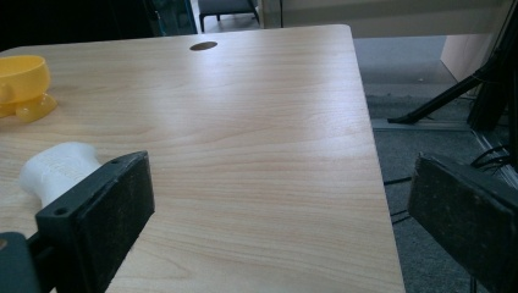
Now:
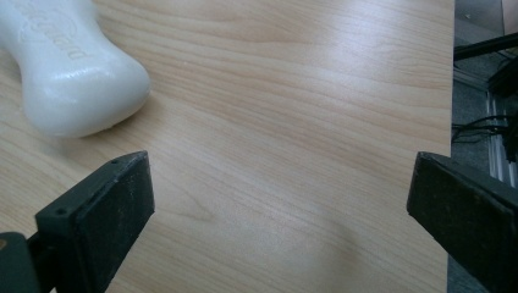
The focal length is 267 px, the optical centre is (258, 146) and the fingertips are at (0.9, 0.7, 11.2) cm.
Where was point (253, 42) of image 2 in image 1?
[212, 141]
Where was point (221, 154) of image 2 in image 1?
[194, 224]
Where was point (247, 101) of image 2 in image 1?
[212, 182]
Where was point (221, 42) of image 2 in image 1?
[189, 148]
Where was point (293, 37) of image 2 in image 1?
[243, 130]
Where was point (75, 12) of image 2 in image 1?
[80, 155]
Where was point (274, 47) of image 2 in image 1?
[229, 140]
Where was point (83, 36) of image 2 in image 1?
[85, 166]
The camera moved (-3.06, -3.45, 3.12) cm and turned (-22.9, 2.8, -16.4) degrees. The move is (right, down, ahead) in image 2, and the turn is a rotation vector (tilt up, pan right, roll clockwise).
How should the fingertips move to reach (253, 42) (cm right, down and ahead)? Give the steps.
Match in image 1: (212, 141)
Lens distortion: small
With the camera's turn undone = (212, 141) rotated by (22.9, -2.8, 16.4) degrees = (213, 11)
Disparity in x = 213 - 253 = -40 px
Pixels from centre = 213 - 258 = -45 px
Depth = (focal length * move right - pixels from centre * move ahead) / disparity = (267 * (-3.06) - (-45) * 3.12) / (-40) = (-817.02 - (-140.4)) / (-40) = -676.62 / (-40) = 16.9 cm
Right of the camera = (x - centre x) * depth / focal length = (253 - 258) * 16.9 / 267 = -0.3 cm
Down from the camera = (y - centre y) * depth / focal length = (42 - 146) * 16.9 / 267 = -6.6 cm
Offset = (right, down, depth) - fingertips = (-0.3, -6.6, 16.9) - (0.9, 0.7, 11.2) = (-1.2, -7.3, 5.7) cm
Between the fingers? no
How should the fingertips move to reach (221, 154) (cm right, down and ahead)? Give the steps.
Match in image 1: (194, 224)
Lens distortion: small
With the camera's turn undone = (194, 224) rotated by (22.9, -2.8, 16.4) degrees = (177, 94)
Disparity in y = 94 - 154 = -60 px
Pixels from centre = 94 - 146 = -52 px
Depth = (focal length * move down - pixels from centre * move ahead) / disparity = (267 * (-3.45) - (-52) * 3.12) / (-60) = (-921.15 - (-162.24)) / (-60) = -758.91 / (-60) = 12.6 cm
Right of the camera = (x - centre x) * depth / focal length = (221 - 258) * 12.6 / 267 = -1.7 cm
Down from the camera = (y - centre y) * depth / focal length = (154 - 146) * 12.6 / 267 = 0.4 cm
Offset = (right, down, depth) - fingertips = (-1.7, 0.4, 12.6) - (0.9, 0.7, 11.2) = (-2.6, -0.3, 1.4) cm
Between the fingers? maybe
